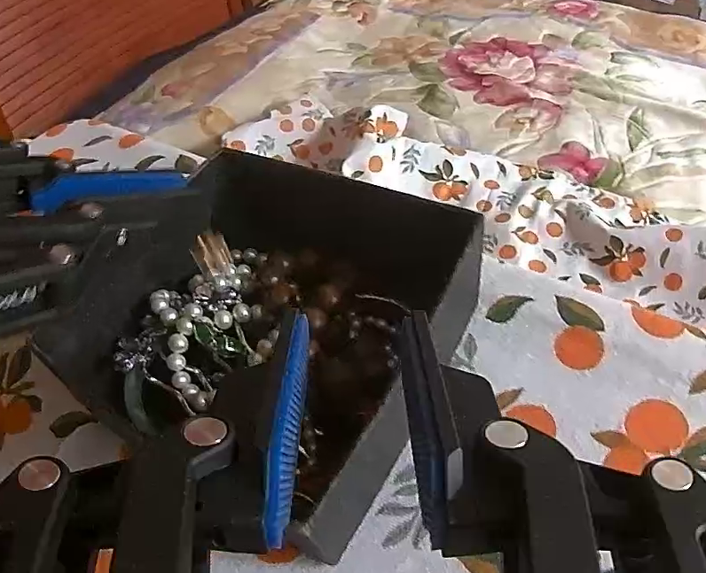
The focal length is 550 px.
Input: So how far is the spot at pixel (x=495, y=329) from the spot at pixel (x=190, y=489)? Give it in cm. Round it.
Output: 18 centimeters
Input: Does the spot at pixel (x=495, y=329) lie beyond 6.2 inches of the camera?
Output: Yes
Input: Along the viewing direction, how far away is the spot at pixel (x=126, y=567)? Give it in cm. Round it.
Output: 6 centimeters
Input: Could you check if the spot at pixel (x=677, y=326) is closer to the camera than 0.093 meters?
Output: No
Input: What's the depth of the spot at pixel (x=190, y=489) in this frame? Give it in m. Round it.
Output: 0.07 meters
